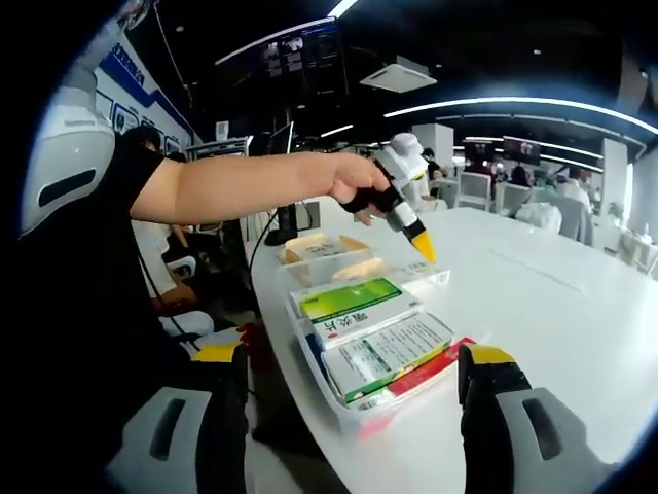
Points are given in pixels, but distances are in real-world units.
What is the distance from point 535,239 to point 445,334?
0.76m

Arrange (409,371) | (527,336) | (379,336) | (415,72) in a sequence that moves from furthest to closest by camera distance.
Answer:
1. (415,72)
2. (527,336)
3. (379,336)
4. (409,371)

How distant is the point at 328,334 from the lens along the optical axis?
0.631 ft

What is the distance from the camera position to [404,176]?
302 millimetres

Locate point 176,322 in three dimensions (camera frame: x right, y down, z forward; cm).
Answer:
(-41.3, 16.7, 36.9)

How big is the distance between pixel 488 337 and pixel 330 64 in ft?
2.96

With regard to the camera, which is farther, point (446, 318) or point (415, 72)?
point (415, 72)

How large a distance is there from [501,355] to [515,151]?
11.852ft

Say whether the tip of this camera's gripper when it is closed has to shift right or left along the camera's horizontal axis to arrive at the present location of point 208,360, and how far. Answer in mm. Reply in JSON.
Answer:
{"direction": "left", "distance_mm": 81}

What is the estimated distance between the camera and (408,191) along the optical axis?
2.51 m

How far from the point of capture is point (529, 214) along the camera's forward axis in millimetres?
911

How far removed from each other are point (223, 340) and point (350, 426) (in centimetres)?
35.7

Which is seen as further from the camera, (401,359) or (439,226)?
(439,226)

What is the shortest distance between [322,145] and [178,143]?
126.94 inches

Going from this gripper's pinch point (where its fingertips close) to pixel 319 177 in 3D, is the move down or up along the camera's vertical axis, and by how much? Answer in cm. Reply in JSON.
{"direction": "up", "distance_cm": 15.8}

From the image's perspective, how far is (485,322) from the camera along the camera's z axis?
269 mm

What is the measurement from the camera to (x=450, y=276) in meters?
0.41

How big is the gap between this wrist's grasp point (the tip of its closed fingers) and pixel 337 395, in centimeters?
6.6

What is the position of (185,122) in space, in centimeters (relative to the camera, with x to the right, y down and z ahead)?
(-319.1, -246.5, 271.0)

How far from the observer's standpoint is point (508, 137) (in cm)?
232.8

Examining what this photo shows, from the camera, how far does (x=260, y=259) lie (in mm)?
494

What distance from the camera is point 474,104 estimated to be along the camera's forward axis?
3.45 metres

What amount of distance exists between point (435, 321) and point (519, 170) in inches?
128.82

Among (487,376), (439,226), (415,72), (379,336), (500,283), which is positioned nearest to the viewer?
(487,376)

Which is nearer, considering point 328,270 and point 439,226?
point 328,270

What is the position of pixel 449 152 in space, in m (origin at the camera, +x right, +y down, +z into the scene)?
(2.314, -2.328, 4.411)

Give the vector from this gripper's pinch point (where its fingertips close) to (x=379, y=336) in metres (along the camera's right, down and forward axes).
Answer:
(0.016, 0.026, 0.070)
